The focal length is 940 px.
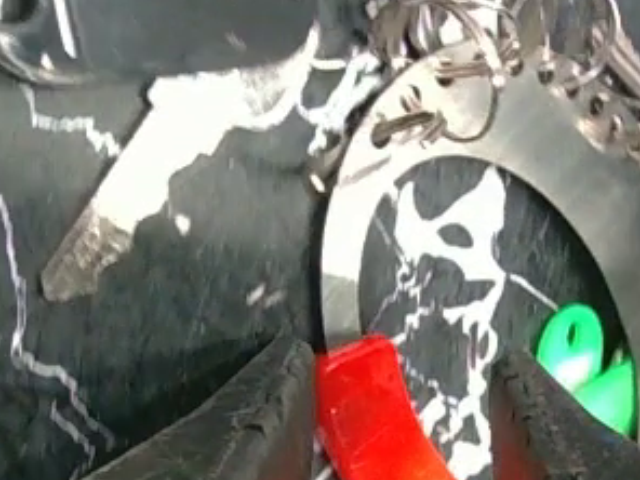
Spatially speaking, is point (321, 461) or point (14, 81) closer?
point (14, 81)

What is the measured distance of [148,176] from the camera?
0.13 metres

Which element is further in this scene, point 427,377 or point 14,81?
point 427,377

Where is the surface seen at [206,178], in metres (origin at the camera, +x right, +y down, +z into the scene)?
(-0.016, -0.009, 0.135)

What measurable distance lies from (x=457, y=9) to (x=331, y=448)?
0.251 ft

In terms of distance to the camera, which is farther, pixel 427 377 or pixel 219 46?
pixel 427 377

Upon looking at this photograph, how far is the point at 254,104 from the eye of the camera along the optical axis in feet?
0.45

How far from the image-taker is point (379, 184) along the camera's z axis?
0.15 metres

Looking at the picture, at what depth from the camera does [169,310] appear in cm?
13.6

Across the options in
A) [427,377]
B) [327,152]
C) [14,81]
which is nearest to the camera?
[14,81]

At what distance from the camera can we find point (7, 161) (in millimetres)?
117

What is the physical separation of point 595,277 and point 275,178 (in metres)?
0.09

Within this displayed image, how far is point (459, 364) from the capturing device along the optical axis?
17.8 cm

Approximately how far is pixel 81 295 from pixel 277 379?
0.094ft

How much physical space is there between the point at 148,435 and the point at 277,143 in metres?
0.05

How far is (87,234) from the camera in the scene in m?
0.13

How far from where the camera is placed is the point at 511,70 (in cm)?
16.5

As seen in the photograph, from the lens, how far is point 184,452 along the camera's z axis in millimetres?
96

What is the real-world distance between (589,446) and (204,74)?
0.07 metres

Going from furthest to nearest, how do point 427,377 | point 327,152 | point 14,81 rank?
point 427,377 → point 327,152 → point 14,81

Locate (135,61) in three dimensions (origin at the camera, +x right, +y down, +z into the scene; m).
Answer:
(-0.024, -0.023, 0.124)

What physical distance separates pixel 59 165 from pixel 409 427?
0.252ft

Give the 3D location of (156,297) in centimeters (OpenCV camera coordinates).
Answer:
(-2.3, 0.8, 13.4)
